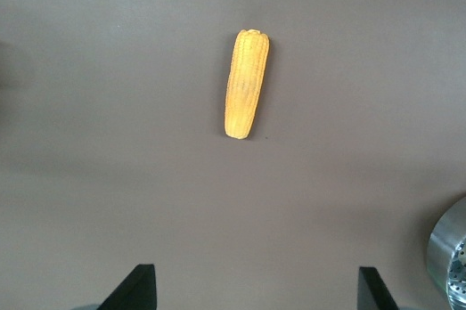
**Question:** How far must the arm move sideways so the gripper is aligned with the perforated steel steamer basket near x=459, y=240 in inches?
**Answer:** 10.8 inches right

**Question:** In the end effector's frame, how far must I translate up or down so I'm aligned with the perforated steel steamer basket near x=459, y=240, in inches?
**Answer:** 4.5 inches down

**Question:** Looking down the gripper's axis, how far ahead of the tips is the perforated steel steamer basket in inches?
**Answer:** 12.9 inches

